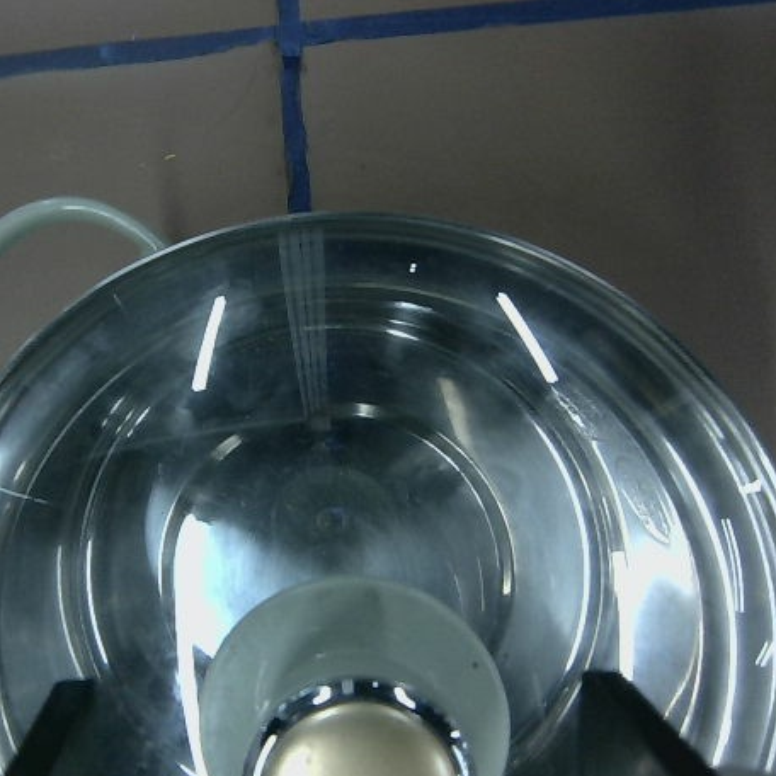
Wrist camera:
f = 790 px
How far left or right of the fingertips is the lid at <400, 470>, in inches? 1.4 to the right
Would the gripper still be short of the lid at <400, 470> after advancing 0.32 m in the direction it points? no
